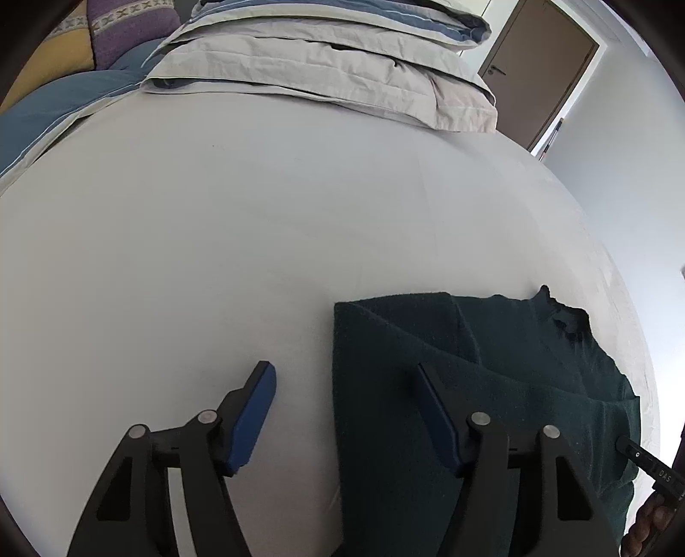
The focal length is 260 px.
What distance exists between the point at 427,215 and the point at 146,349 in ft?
0.806

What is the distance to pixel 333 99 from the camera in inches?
13.36

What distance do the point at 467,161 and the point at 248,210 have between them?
391mm

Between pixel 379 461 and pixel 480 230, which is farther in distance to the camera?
pixel 480 230

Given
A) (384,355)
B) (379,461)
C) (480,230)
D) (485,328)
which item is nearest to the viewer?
(379,461)

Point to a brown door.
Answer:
(544, 73)

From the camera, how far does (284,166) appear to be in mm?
216

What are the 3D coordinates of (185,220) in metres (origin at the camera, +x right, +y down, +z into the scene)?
(-0.109, -0.053, 0.155)

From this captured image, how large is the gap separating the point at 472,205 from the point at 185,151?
32.8 centimetres

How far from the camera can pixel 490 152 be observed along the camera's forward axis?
49.5cm

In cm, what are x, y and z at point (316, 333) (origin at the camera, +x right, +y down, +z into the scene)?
(-1.4, 1.9, 14.1)

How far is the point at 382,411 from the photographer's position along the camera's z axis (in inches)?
4.62

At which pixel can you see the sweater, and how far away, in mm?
(514, 364), 157 mm

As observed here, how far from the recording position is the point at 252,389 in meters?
0.091

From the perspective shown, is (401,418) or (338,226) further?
(338,226)

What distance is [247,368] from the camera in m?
0.120

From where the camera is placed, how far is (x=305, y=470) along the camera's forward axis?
101mm

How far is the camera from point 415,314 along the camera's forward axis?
0.150m

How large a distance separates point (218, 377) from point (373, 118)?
0.435 metres
